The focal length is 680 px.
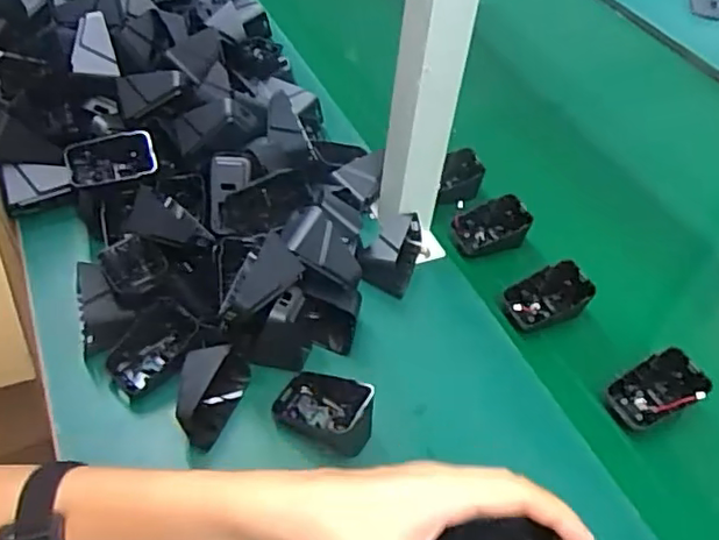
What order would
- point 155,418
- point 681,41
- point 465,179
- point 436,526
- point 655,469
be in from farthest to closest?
1. point 681,41
2. point 655,469
3. point 465,179
4. point 155,418
5. point 436,526

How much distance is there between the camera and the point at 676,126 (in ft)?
2.990

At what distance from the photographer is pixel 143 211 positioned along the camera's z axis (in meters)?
0.538

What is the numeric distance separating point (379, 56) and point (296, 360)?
75.59 inches

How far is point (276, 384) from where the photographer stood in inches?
20.31

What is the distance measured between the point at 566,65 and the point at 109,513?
2.949ft

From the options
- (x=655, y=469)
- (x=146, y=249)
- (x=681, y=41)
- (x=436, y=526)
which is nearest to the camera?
(x=436, y=526)

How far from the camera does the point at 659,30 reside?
1052 mm

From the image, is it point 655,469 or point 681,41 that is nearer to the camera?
point 655,469

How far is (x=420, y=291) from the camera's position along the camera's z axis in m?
0.603

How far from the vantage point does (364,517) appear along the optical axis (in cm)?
32.6

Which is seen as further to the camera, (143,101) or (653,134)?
(653,134)

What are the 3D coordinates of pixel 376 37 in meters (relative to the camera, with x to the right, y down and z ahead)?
(0.057, -0.780, 2.270)

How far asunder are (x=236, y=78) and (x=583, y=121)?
20.08 inches

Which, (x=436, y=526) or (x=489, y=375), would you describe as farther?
(x=489, y=375)

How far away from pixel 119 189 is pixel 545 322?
37.7cm

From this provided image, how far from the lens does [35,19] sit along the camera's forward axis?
2.224 feet

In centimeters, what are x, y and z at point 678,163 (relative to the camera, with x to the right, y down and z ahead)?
(41.5, -13.8, 87.8)

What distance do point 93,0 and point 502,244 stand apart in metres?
0.443

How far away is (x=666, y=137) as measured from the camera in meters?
0.907

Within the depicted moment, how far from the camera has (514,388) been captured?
52.6cm

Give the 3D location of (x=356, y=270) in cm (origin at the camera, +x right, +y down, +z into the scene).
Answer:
(-0.2, 0.0, 53.4)

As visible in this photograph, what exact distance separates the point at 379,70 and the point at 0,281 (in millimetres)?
1916
